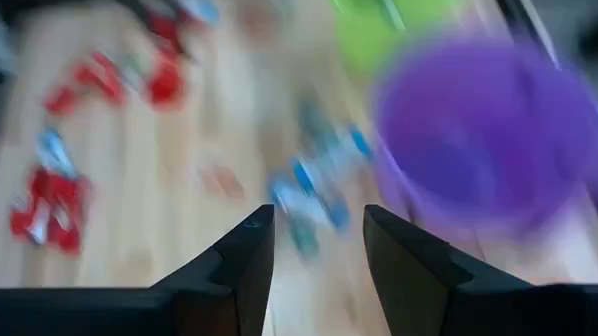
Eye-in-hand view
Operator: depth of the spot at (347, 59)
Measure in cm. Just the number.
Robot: 43.6
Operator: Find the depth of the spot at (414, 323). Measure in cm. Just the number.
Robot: 7.5
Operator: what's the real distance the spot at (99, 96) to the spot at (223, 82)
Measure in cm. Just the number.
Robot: 18.2
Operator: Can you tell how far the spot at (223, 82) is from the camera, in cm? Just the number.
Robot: 45.0
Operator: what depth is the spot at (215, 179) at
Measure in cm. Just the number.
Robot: 40.0
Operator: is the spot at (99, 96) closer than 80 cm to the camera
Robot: Yep.
